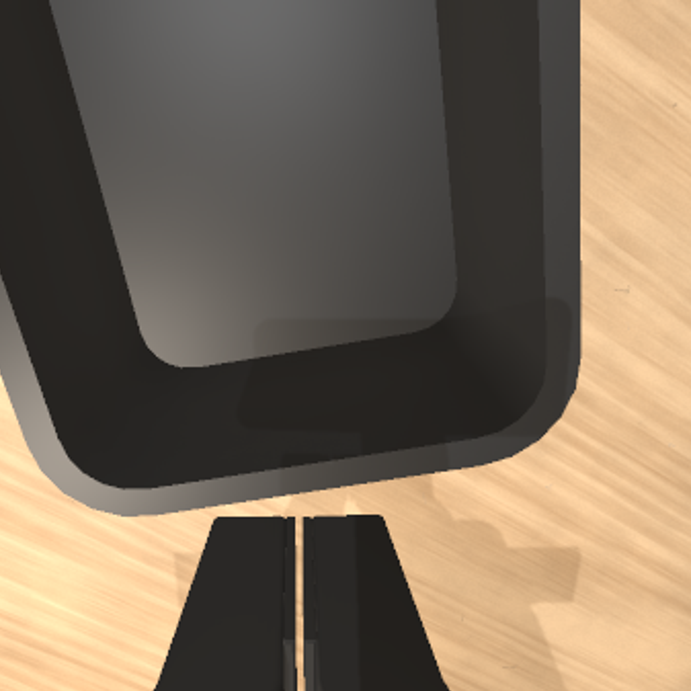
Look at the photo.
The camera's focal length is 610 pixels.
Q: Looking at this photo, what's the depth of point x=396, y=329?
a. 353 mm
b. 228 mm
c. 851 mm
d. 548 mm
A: b
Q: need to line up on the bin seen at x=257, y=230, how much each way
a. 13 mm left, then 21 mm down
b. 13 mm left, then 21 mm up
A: b
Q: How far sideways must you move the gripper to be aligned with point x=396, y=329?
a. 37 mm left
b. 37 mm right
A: b
